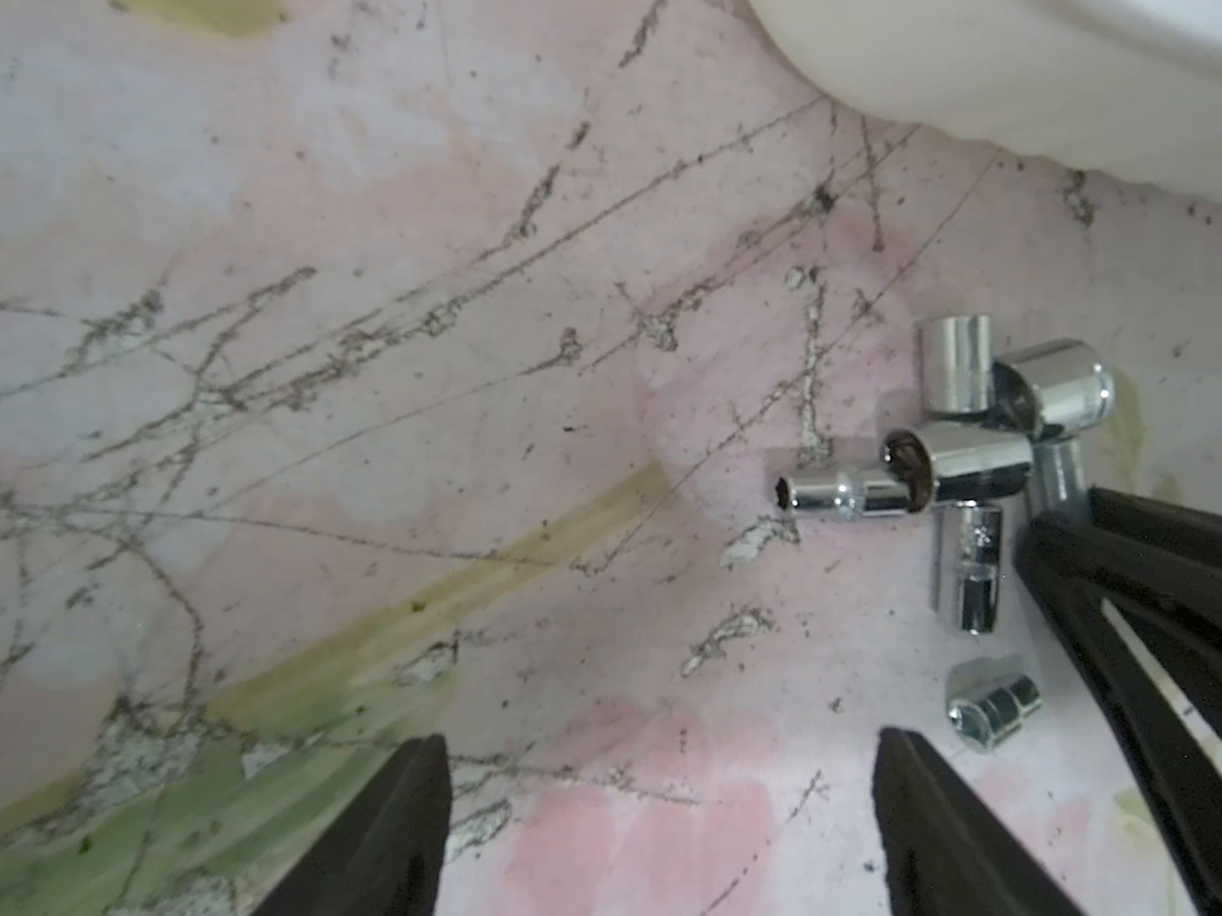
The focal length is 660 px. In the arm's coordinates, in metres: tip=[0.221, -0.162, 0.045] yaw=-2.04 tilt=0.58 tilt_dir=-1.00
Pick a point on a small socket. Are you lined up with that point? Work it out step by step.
Small socket: pixel (994, 707)
Spot straight below the gripper: (613, 690)
Error right in the picture ≈ 0.084 m
Error up in the picture ≈ -0.010 m
Picture right, in the arm's axes = (cos(yaw), sin(yaw)) = (cos(-2.04), sin(-2.04)) = (-0.452, -0.892)
Picture up, in the arm's axes = (-sin(yaw), cos(yaw)) = (0.892, -0.452)
Move = error right × picture right + error up × picture up = 0.084 × (-0.452, -0.892) + (-0.010) × (0.892, -0.452) = (-0.047, -0.070) m
New position = tip + move = (0.221, -0.162) + (-0.047, -0.070) = (0.174, -0.232) m
Distance to move = √((-0.047)² + (-0.070)²) = 0.084 m
Lined up (within 0.02 m)? 0.084 ≥ 0.02, so no
